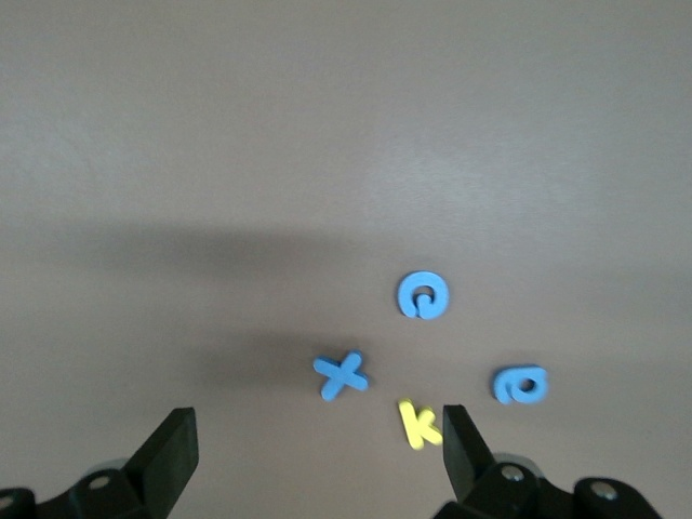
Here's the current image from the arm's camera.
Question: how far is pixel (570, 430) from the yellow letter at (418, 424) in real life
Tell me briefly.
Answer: roughly 4in

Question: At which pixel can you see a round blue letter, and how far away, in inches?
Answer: (423, 295), 10in

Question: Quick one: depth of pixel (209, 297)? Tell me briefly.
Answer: Maybe 11in.

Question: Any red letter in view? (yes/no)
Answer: no

